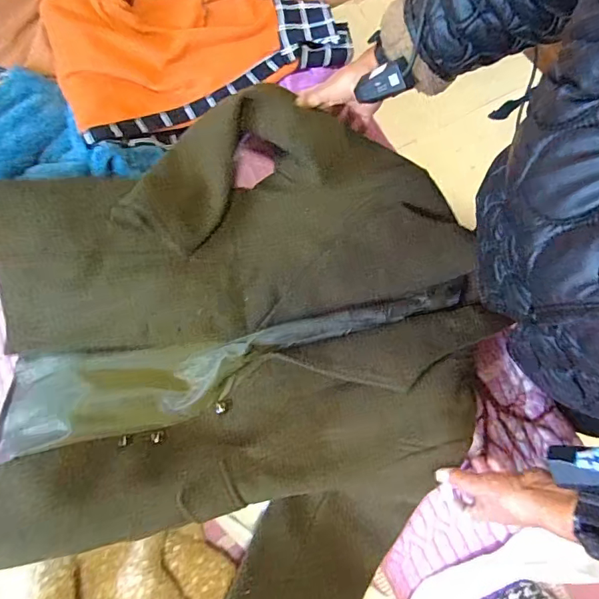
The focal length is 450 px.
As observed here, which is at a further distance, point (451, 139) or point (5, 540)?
point (451, 139)

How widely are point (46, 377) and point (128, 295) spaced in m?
0.15

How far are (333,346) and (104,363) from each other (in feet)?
1.05

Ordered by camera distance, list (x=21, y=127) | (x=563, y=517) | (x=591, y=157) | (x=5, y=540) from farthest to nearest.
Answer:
1. (x=21, y=127)
2. (x=5, y=540)
3. (x=563, y=517)
4. (x=591, y=157)

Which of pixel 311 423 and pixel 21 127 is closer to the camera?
pixel 311 423

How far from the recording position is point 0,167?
2.366ft

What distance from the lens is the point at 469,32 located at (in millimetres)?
373

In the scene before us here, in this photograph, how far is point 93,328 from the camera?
2.252 ft

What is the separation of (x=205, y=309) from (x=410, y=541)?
1.442 feet

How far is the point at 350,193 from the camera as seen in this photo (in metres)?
0.67

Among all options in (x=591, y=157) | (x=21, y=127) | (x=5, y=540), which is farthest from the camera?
(x=21, y=127)

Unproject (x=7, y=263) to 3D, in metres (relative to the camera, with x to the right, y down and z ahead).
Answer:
(-0.414, -0.058, 0.698)

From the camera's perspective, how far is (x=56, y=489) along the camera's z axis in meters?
0.60

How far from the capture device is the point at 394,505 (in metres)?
0.62

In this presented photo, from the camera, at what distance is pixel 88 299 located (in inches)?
27.08

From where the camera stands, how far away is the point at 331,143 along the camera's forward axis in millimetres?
658

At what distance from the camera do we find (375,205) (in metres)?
0.66

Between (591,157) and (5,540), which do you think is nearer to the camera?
(591,157)

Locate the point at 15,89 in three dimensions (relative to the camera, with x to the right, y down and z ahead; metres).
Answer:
(-0.432, -0.327, 0.719)

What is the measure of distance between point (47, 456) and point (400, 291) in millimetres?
514

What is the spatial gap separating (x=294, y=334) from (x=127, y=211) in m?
0.30

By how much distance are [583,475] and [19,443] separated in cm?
67.6

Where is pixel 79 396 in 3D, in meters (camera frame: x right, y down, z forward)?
(-0.289, 0.125, 0.655)
